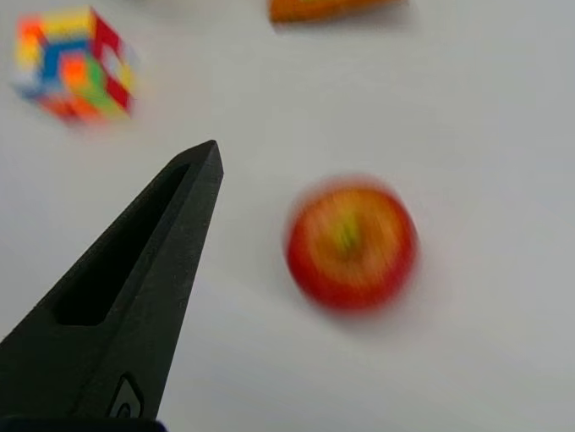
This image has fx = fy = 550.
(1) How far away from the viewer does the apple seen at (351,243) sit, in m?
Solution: 0.310
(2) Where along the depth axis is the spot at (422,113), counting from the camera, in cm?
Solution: 39.7
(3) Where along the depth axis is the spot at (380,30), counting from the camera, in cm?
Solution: 42.8
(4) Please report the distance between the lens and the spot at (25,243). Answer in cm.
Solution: 44.4
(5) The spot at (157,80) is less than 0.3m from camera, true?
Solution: Nope.
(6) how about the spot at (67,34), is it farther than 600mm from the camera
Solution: Nope.
